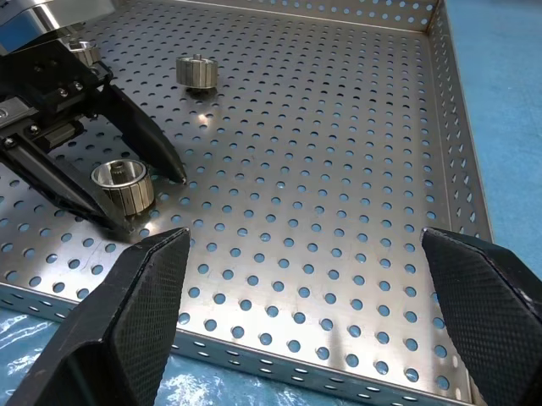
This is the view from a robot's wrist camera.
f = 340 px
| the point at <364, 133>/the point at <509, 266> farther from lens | point at <364, 133> |
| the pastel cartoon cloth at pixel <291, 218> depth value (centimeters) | No pastel cartoon cloth visible |
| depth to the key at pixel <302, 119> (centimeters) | No key visible |
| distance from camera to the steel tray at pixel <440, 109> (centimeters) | 27 |
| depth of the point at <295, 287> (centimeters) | 18 |
